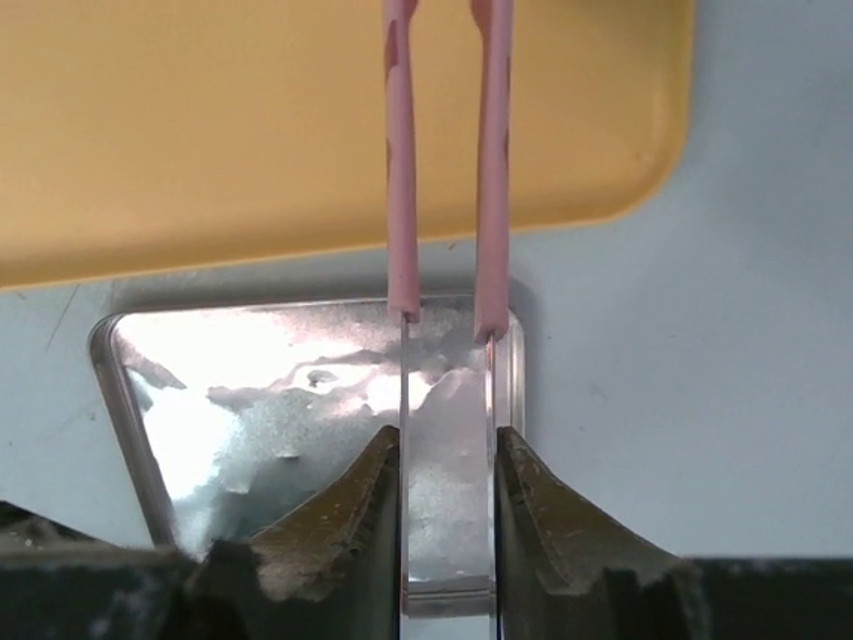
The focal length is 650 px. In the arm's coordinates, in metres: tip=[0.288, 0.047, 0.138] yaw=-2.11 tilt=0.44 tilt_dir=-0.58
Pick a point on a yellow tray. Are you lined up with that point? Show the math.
Yellow tray: pixel (81, 138)
Going straight down, the gripper lands at: (444, 264)
Offset right in the picture ≈ -0.136 m
Offset up in the picture ≈ 0.055 m
Picture right, in the arm's axes = (cos(yaw), sin(yaw)) = (cos(-2.11), sin(-2.11)) = (-0.513, -0.858)
Picture up, in the arm's axes = (-sin(yaw), cos(yaw)) = (0.858, -0.513)
Move = offset right * picture right + offset up * picture up = -0.136 * (-0.513, -0.858) + 0.055 * (0.858, -0.513) = (0.117, 0.088) m
Target = tip + move = (0.288, 0.047) + (0.117, 0.088) = (0.405, 0.135) m
Distance to move = sqrt(0.117^2 + 0.088^2) = 0.146 m
Lined up (within 0.02 m)? 0.146 >= 0.02, so no
